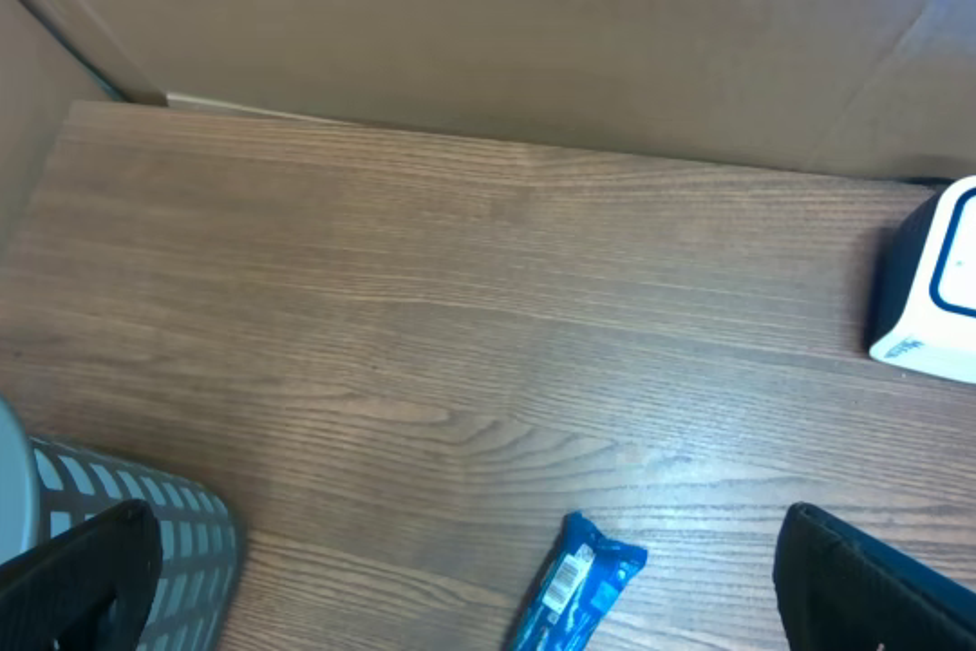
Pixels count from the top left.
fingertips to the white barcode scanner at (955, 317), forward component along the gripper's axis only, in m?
0.282
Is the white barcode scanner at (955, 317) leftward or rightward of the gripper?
right
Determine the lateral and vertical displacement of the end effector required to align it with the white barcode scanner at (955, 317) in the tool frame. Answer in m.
right 0.330, down 0.092
